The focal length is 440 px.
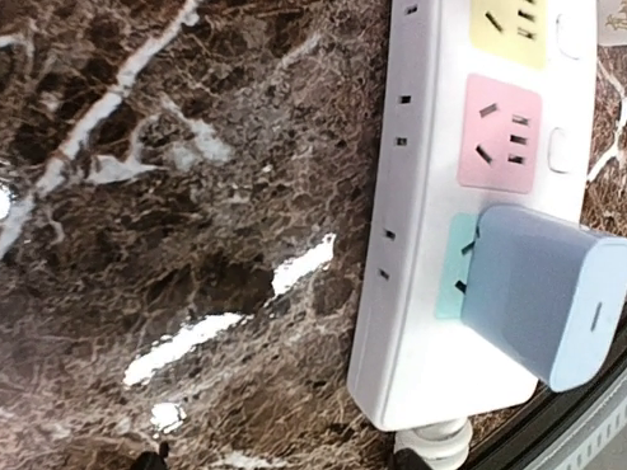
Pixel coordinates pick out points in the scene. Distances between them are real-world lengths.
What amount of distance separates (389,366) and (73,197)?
11.1cm

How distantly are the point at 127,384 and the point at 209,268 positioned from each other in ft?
0.169

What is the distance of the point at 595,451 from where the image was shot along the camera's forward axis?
0.842 feet

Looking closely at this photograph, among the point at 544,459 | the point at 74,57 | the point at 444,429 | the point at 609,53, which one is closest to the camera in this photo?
the point at 74,57

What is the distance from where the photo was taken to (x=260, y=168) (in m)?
0.134

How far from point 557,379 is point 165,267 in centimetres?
11.9

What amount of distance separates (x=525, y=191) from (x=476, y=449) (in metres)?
0.148

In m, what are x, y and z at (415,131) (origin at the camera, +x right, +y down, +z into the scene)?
(0.029, -0.030, 0.121)

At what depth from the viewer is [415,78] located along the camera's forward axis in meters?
0.120

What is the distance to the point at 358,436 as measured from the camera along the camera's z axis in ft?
0.571

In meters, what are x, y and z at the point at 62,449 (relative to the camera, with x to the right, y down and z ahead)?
(-0.094, 0.082, 0.133)

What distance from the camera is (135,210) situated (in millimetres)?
125

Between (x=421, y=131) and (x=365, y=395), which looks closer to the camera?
(x=421, y=131)

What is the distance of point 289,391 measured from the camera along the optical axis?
15.7cm

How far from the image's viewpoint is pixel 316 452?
169mm

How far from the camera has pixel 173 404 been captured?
14.4 cm

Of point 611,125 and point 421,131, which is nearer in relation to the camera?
point 421,131

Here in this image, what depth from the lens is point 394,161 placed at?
13.2 cm

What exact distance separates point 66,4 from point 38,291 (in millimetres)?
91

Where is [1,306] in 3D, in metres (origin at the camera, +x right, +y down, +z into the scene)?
(-0.101, 0.023, 0.116)

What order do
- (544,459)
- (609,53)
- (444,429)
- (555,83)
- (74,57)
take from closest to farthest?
(74,57) → (555,83) → (444,429) → (609,53) → (544,459)

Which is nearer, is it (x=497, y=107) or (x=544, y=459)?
(x=497, y=107)

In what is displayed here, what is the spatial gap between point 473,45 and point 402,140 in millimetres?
37
